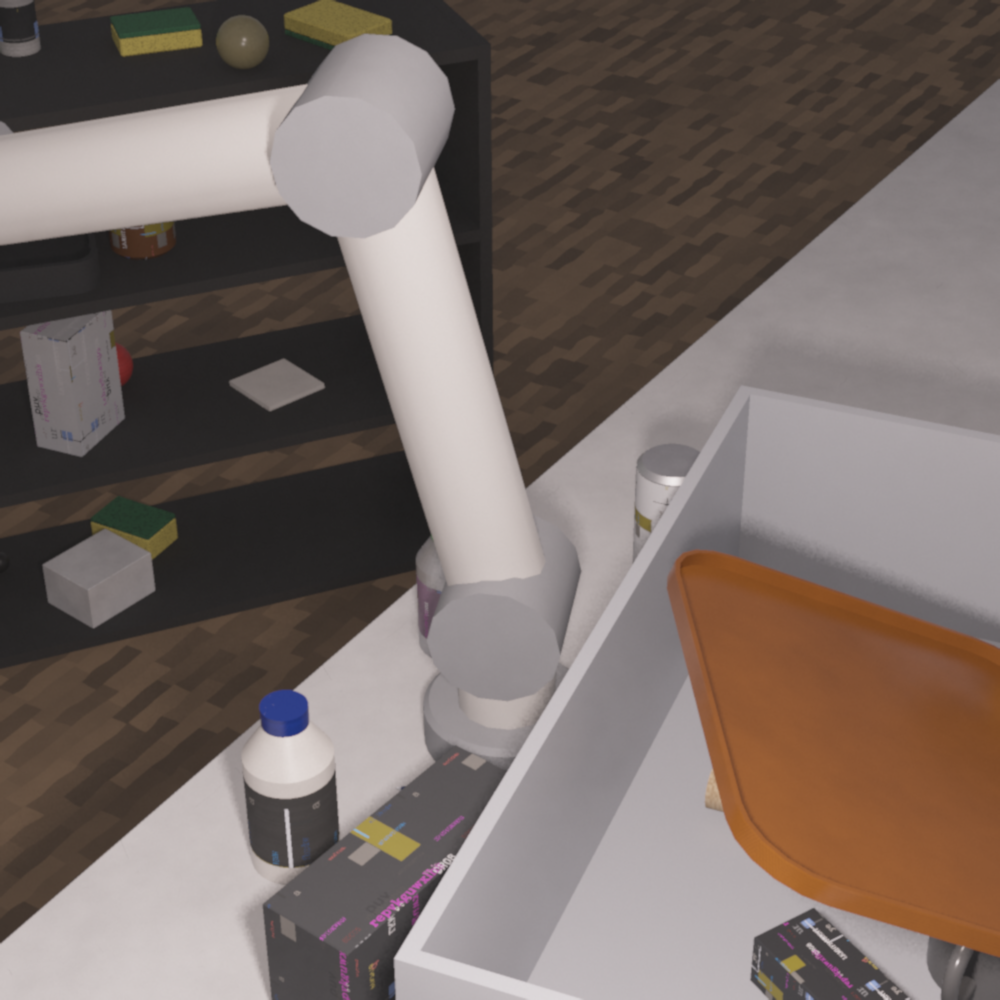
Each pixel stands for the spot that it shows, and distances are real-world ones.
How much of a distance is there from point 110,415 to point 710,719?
59.50 inches

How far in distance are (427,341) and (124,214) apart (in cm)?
19.8

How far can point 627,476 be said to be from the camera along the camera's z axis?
5.538 ft

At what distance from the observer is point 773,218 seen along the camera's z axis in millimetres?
3491

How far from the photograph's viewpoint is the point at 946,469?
143.6cm

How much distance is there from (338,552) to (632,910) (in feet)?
4.657

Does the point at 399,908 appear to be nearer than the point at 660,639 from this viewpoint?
Yes

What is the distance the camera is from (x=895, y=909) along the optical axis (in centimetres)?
99.3

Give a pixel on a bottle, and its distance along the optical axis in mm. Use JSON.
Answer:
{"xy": [289, 788], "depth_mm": 1251}

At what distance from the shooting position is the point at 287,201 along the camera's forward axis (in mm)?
1162

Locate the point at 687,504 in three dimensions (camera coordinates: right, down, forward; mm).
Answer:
(124, 3, 1355)

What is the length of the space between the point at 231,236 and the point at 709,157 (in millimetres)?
1505

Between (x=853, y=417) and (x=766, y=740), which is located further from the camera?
(x=853, y=417)

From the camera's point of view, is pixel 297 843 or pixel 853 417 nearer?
pixel 297 843

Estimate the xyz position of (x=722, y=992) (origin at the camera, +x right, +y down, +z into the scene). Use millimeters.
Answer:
(132, 292, 1215)

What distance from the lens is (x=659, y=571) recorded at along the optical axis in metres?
1.320

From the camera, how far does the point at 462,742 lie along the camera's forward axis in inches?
53.46

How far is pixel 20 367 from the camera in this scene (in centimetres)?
308.2
